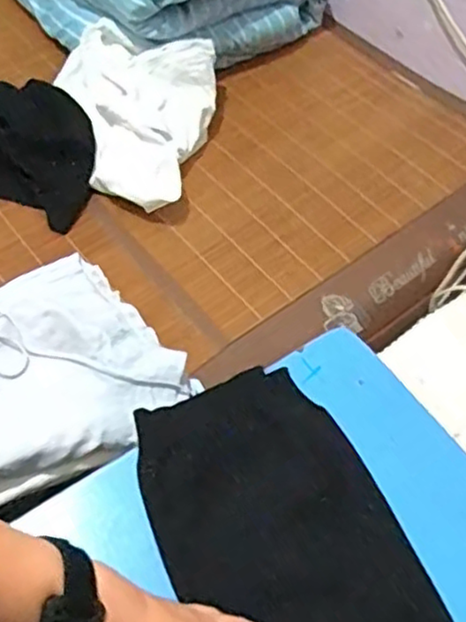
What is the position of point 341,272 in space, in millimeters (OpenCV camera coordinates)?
(176, -65, 1160)

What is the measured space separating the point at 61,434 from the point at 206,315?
0.425 metres

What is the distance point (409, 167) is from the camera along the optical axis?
1.290m

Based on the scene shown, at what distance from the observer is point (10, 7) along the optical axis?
56.12 inches

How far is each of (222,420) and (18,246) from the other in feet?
2.192

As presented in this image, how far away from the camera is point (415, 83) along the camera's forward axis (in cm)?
142.7

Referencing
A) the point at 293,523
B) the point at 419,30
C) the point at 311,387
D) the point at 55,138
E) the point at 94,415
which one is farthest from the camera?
the point at 419,30

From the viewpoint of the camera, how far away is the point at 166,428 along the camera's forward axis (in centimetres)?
59.7

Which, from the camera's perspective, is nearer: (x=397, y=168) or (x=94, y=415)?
(x=94, y=415)

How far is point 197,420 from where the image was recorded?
603 mm

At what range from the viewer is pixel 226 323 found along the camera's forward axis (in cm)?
109.2

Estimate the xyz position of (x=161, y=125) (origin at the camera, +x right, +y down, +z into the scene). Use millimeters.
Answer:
(-126, -329, 1199)

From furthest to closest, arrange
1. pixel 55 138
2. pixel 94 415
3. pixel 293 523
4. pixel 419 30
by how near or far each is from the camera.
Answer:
pixel 419 30
pixel 55 138
pixel 94 415
pixel 293 523

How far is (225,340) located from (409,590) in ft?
1.869

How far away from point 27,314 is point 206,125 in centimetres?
62.4

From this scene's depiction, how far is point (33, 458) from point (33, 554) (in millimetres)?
336

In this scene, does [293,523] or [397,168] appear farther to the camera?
[397,168]

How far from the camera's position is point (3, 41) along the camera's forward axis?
54.56 inches

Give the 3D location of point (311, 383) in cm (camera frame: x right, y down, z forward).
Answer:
(7.0, 6.5, 64.3)

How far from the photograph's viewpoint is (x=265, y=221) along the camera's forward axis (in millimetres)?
1200

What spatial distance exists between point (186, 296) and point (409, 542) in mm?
614

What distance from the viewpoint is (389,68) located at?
144.7 centimetres

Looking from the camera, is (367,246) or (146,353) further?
(367,246)
